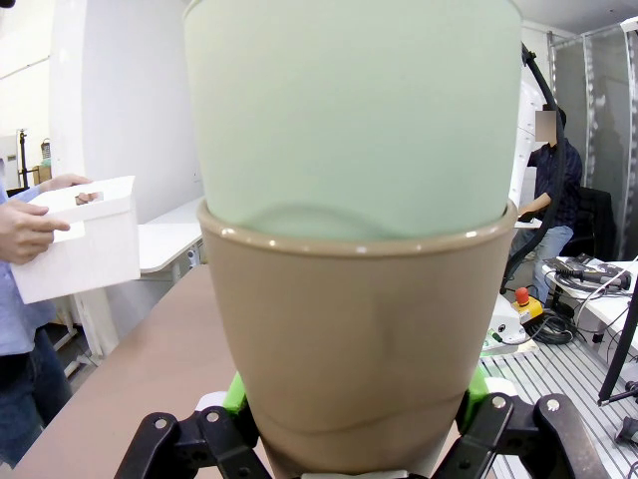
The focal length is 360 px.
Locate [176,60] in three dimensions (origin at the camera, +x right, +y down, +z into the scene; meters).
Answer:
(-1.282, -1.661, 2.764)

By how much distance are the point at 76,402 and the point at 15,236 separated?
26.7cm

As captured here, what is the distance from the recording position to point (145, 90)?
2274 mm

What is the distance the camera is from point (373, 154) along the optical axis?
2.37 inches

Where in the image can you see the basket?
(79, 245)

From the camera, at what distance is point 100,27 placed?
1606 millimetres

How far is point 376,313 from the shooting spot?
6.9 centimetres

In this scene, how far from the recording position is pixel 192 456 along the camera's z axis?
88 mm

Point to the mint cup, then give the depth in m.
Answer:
(349,109), 0.058 m

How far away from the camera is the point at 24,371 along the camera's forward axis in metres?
0.530

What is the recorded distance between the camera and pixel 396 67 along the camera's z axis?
0.178 feet

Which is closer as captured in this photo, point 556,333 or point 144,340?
point 144,340

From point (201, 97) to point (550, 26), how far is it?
470.7 centimetres

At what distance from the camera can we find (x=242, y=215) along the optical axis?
0.071m

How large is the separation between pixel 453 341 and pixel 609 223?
3.137m

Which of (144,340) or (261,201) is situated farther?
(144,340)

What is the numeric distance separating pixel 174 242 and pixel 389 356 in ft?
4.462

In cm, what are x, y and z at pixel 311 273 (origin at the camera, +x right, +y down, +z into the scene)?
(-0.2, 0.5, 6.7)

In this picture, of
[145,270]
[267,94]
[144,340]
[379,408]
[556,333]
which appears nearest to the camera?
[267,94]
